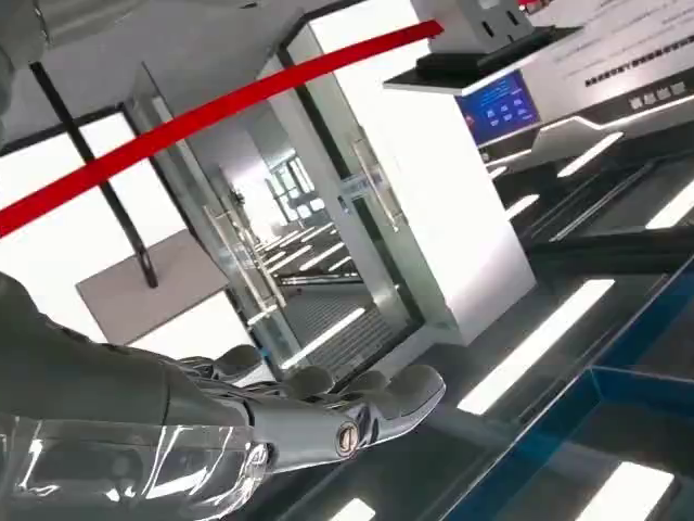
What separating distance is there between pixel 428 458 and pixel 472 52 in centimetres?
250.3

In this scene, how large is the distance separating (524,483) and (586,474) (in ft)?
0.870

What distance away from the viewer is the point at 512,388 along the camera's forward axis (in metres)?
2.834

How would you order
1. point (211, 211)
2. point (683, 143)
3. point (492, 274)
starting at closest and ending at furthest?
1. point (211, 211)
2. point (492, 274)
3. point (683, 143)

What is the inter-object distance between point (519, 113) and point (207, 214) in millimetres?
6171

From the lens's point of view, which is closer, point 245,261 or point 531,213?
point 245,261

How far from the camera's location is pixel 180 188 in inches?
128.98

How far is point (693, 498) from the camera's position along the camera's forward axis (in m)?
1.888

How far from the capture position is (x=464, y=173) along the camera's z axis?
385.6 centimetres

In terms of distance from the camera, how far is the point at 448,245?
145.48 inches

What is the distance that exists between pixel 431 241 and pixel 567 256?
1610 millimetres

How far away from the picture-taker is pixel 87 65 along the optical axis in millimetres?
2290

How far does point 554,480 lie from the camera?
215.7 centimetres

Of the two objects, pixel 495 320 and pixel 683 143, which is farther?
pixel 683 143

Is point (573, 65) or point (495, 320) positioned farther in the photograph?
point (573, 65)

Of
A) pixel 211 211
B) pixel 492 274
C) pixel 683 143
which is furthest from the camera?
pixel 683 143

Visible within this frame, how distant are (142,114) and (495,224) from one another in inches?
112.08

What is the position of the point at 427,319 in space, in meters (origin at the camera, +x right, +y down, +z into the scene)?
(0.669, 0.498, 3.994)

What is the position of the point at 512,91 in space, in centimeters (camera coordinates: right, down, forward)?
(254.6, -261.4, 745.1)

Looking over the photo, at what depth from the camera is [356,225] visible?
421.9 cm

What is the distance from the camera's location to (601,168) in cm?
690.2

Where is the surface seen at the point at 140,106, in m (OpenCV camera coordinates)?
(-1.387, -1.030, 3.055)

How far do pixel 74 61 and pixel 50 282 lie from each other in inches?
54.62
